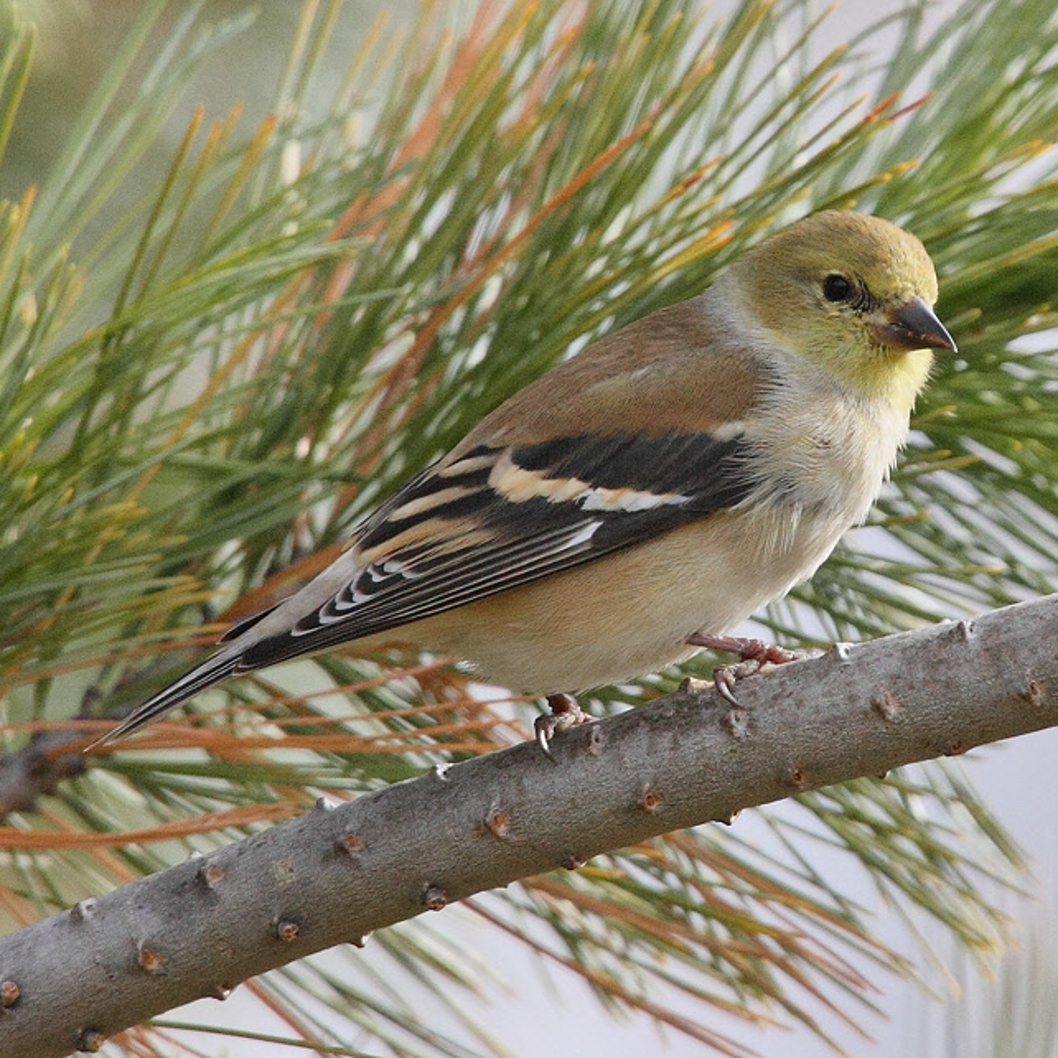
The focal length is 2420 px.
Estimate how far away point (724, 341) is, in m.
0.33
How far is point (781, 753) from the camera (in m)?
0.23
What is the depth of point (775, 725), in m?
0.23
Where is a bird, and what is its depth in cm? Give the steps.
Pixel: (636, 486)
Edges: (102, 737), (933, 308)
Size in pixels = sqrt((933 - 102)**2 + (737 - 308)**2) = 935 px
True size ~ 11.6 cm
Depth = focal length * true size / size in pixels = 2420 * 11.6 / 935 = 30.0 cm
